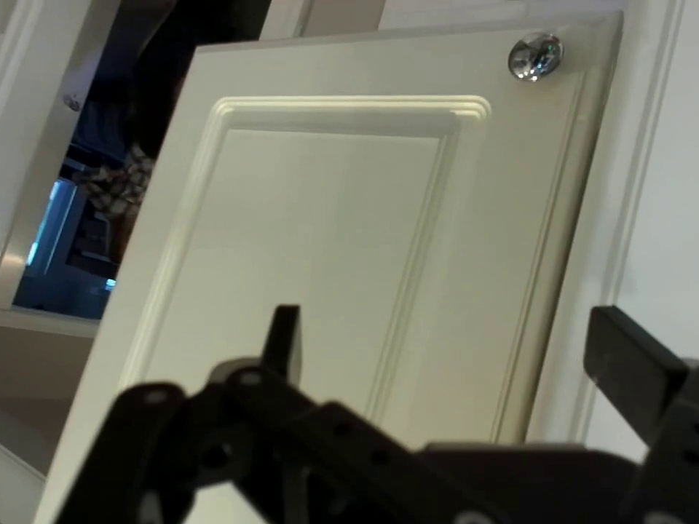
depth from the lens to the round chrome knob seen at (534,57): 31.6 centimetres
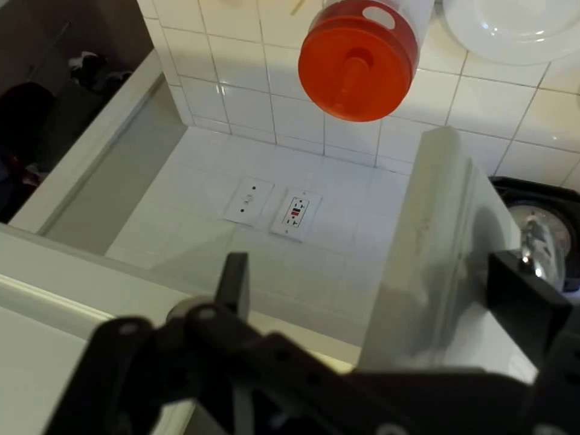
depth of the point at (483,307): 16.3 centimetres
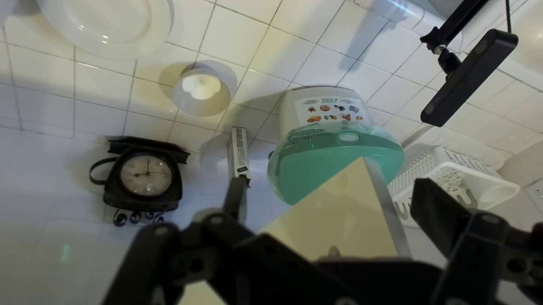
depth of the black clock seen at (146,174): 80.5 centimetres
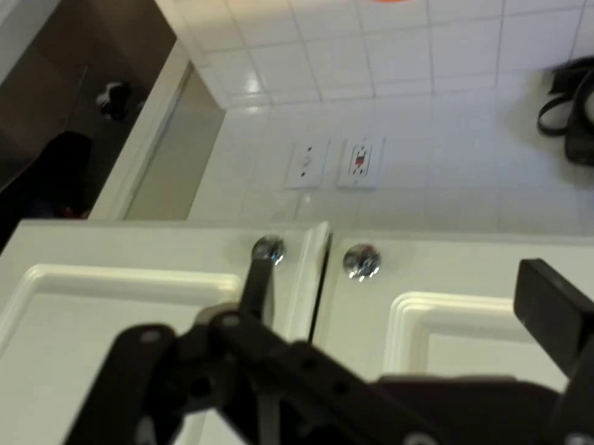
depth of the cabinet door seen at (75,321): 42.5 centimetres
